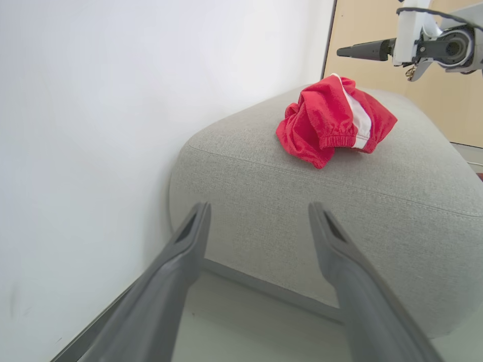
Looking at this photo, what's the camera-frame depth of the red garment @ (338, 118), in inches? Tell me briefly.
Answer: The depth of the red garment @ (338, 118) is 13.2 inches.
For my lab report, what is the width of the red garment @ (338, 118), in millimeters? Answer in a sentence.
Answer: Side to side, the width of the red garment @ (338, 118) is about 121 millimeters.
